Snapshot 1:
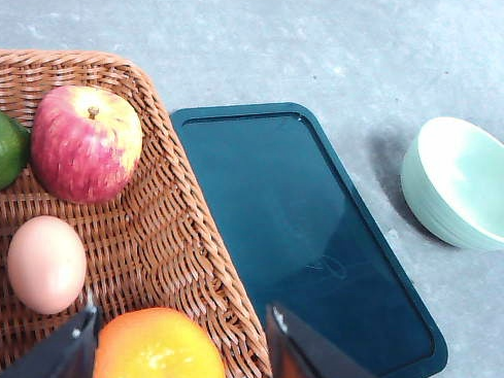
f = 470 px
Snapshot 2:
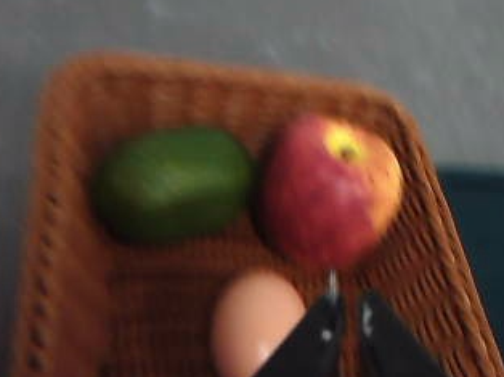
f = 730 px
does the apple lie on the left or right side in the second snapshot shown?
right
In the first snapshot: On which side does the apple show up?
left
